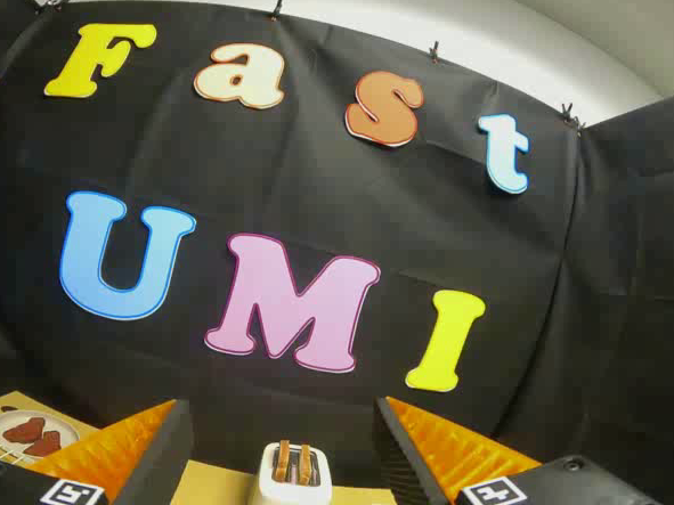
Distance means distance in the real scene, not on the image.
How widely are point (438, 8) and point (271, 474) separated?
1685 mm

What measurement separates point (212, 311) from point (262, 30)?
2.944 feet

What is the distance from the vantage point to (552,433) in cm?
90.6

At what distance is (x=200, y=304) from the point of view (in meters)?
0.780

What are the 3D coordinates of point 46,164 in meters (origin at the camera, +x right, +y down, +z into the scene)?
(-0.728, -0.264, 0.713)

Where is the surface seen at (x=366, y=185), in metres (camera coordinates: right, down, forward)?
(0.074, -0.187, 0.894)

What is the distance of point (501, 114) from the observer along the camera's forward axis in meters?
1.046

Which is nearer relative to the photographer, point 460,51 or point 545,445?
point 545,445

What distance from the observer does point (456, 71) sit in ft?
3.378

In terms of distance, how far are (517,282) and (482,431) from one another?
51.5 centimetres

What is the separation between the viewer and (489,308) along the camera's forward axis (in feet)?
3.127

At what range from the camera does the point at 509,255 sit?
0.983 meters

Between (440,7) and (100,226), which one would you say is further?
(440,7)

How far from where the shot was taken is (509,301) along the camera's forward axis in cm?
97.2

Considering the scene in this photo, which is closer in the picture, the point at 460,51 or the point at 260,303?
the point at 260,303

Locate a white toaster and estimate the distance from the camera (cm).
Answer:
(287, 493), 46.1 cm

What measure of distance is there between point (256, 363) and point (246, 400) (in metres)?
0.111

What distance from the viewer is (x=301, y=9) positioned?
95.6 cm
